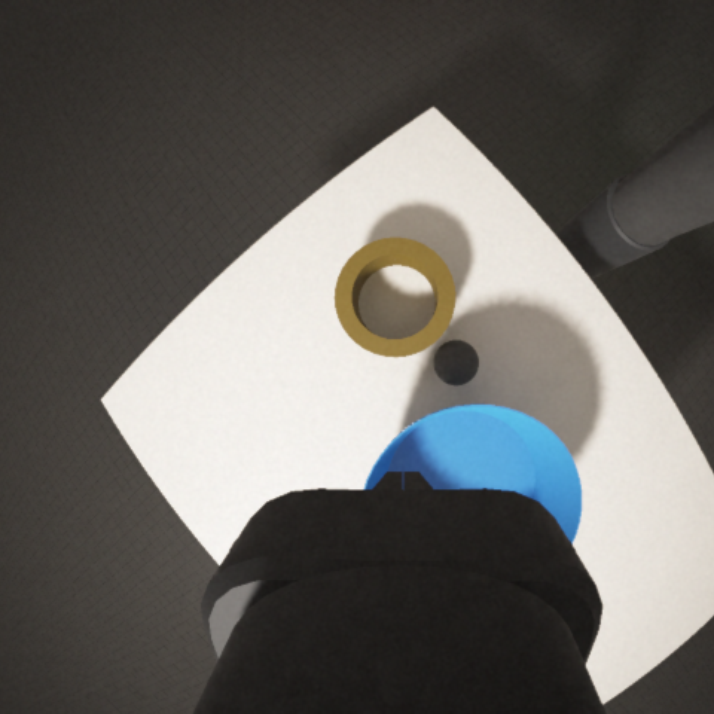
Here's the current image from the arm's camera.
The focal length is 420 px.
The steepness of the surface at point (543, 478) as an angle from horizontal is 78°.
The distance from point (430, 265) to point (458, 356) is 84 mm.
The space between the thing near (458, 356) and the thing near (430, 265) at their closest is 6 mm.
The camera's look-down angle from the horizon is 82°.
